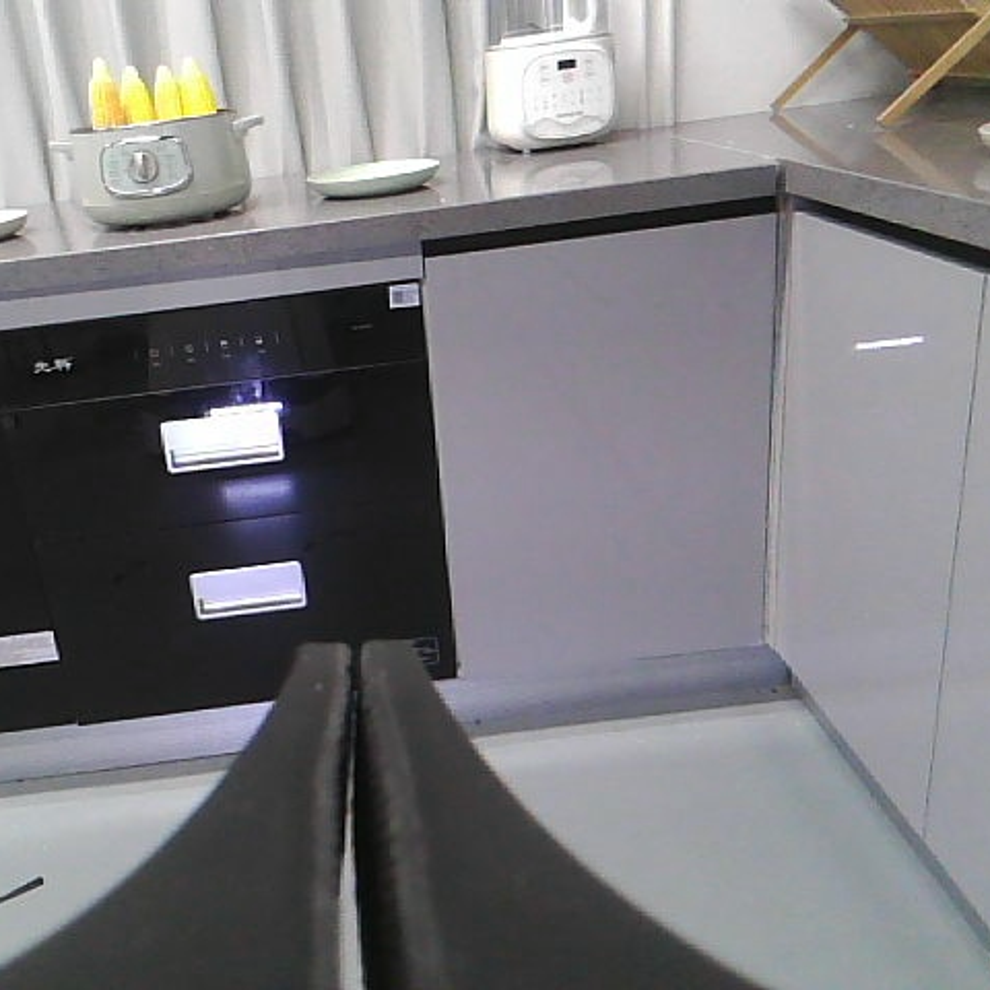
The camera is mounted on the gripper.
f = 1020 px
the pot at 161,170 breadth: 12.6 centimeters
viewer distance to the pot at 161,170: 136.2 centimeters
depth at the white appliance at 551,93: 165.5 centimeters
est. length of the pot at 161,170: 23.9 centimeters
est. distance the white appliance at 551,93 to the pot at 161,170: 67.6 centimeters
